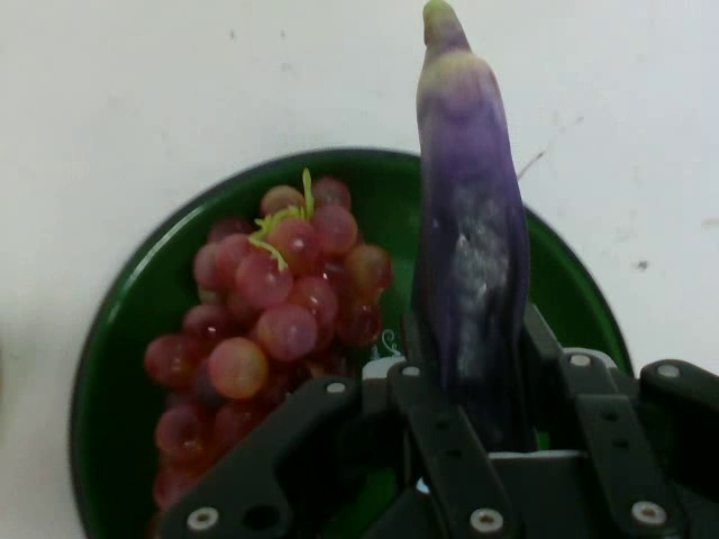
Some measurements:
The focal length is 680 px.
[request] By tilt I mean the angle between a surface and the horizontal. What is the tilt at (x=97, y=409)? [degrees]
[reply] 50°
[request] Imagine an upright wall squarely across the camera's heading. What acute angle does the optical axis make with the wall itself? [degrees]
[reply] 16°
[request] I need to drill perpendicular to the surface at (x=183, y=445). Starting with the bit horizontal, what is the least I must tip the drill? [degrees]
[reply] 70°
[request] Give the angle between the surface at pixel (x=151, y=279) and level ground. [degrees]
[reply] 54°
